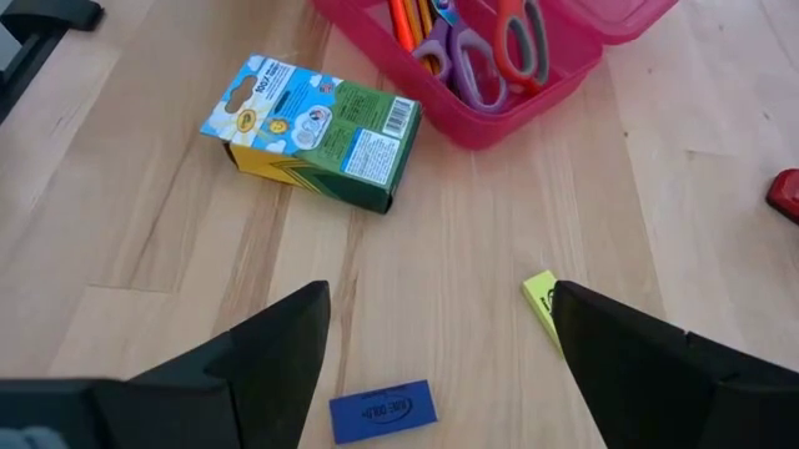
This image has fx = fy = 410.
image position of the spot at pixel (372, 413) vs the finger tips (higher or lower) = Lower.
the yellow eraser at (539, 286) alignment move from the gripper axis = Right 7.0 centimetres and down 6.0 centimetres.
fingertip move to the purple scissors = Right 2.8 centimetres, up 8.1 centimetres and forward 23.2 centimetres.
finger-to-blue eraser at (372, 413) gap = 11.4 centimetres.
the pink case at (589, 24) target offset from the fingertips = Right 13.0 centimetres, up 9.1 centimetres and forward 23.6 centimetres.
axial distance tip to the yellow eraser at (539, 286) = 11.1 centimetres.
